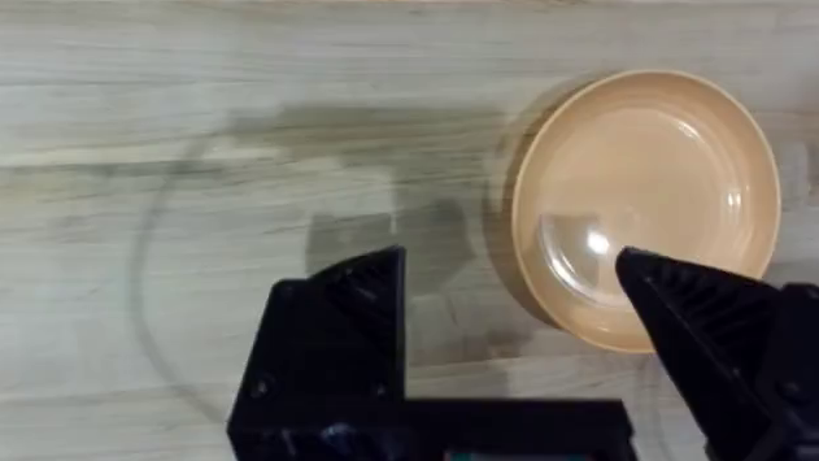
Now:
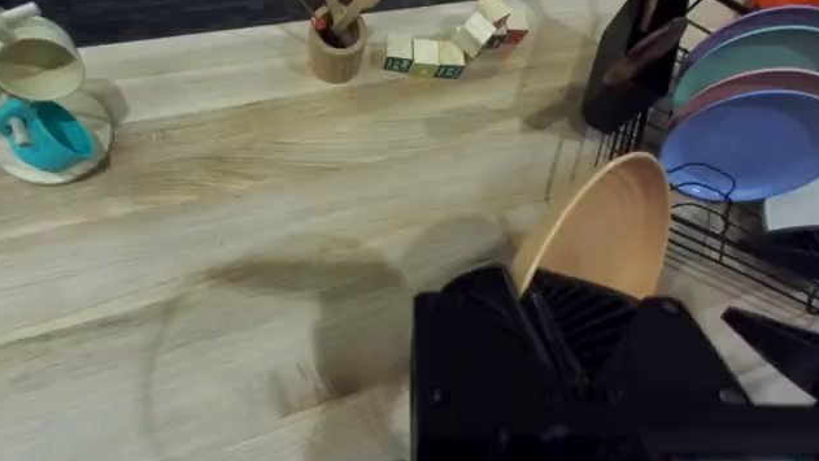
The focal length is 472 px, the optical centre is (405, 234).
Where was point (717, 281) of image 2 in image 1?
out of view
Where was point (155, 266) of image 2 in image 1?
[274, 98]
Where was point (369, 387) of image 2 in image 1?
[541, 357]
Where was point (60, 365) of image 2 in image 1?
[122, 213]
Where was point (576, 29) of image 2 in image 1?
out of view
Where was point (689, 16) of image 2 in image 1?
out of view
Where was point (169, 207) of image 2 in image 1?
[310, 7]
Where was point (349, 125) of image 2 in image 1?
out of view
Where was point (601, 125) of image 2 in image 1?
out of view
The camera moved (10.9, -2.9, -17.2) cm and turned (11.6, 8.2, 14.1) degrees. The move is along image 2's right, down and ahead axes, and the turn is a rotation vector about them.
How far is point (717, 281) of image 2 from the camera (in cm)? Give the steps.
In image 1: out of view, so can't triangulate
Estimated depth ≈ 60.1 cm
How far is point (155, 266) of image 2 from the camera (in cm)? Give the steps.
In image 1: (274, 98)
Lens distortion: small
Without the rotation = (274, 98) rotated by (-11.6, -8.2, -14.1) degrees = (185, 236)
Parallax in x = 185 − 155 = 30 px
Pixels from centre = 185 − 405 = -220 px
Depth = (focal length × move right − pixels from centre × move ahead) / parallax = (472 × 10.9 − (-220) × (-17.2)) / 30 = (5144.8 − 3784) / 30 = 1360.8 / 30 = 45.4 cm
